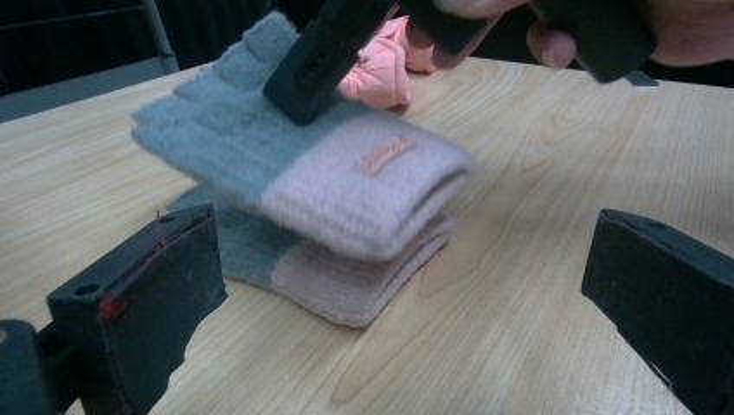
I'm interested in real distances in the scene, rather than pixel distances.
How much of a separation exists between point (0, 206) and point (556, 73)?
19.79 inches

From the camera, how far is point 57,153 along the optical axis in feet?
1.046

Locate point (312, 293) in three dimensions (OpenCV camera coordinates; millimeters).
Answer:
(-24, 37, 165)

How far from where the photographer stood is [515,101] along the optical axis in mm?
351

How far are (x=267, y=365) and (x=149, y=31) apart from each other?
1617mm

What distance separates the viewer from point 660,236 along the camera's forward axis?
7.5 cm

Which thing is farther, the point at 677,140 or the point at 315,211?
the point at 677,140

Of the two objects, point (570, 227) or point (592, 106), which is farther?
point (592, 106)

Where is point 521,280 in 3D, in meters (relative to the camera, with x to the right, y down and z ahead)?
(0.071, 0.034, 0.172)

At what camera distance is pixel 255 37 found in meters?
0.196

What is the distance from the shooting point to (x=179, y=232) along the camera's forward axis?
0.245 ft

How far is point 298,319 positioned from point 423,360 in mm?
55

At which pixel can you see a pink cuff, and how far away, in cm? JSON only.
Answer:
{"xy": [355, 189], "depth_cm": 14.2}

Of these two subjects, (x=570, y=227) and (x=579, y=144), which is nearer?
(x=570, y=227)

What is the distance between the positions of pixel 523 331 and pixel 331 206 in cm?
9.2

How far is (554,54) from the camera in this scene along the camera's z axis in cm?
14.7

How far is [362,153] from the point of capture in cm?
15.5

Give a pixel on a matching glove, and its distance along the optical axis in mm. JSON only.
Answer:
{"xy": [331, 279], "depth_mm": 167}

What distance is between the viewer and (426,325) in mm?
155
